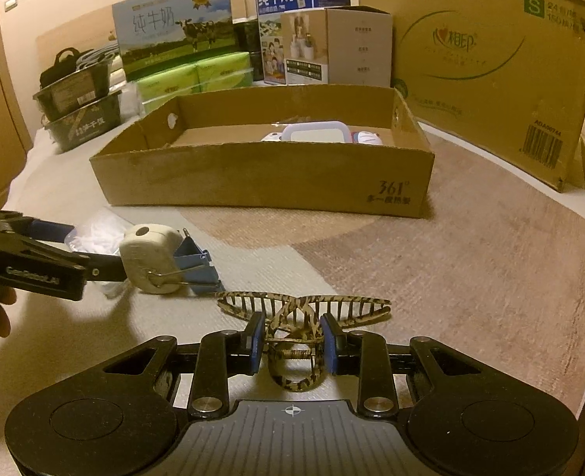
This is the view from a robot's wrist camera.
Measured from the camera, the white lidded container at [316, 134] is 10in away.
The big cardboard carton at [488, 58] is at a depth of 11in.
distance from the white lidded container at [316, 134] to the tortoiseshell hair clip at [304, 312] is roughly 7in
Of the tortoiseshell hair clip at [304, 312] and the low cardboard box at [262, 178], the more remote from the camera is the low cardboard box.
